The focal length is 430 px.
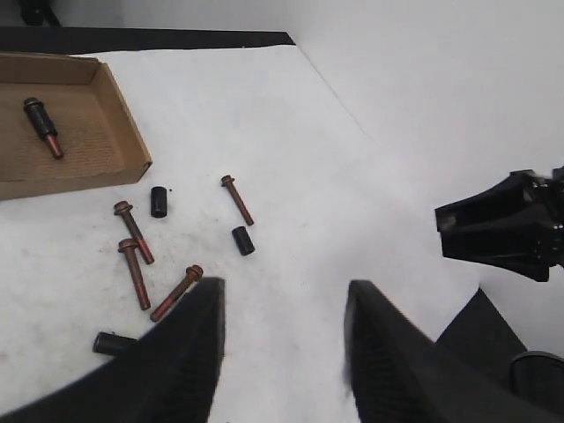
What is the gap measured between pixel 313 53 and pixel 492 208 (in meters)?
0.619

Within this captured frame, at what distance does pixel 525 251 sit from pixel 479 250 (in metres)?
0.030

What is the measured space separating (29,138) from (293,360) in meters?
0.375

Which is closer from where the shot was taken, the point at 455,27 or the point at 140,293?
the point at 140,293

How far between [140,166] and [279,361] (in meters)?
0.265

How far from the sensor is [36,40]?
0.543m

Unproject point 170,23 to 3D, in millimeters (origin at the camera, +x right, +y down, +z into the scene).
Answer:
(-299, -451, 1167)

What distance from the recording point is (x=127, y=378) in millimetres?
69

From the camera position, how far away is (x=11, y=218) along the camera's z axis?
41.3 cm

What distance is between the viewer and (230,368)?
44.9 centimetres

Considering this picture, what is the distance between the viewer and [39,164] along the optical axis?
1.495 ft

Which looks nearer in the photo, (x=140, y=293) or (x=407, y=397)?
(x=407, y=397)

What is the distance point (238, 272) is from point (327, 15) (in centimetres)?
55.9

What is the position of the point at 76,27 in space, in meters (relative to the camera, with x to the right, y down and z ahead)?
(-0.278, -0.222, 0.592)

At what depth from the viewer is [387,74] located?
0.789 m

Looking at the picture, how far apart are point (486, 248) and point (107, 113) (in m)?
0.441

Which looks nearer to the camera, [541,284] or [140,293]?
[140,293]

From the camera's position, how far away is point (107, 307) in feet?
1.365

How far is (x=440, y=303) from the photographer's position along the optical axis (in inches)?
27.24

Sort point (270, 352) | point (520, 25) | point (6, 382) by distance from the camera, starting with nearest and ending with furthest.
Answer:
point (6, 382), point (270, 352), point (520, 25)

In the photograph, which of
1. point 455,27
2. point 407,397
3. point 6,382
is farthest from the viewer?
point 455,27

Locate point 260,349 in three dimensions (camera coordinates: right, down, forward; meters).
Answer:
(-0.025, 0.172, 0.479)

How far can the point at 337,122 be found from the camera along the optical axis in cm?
82.7
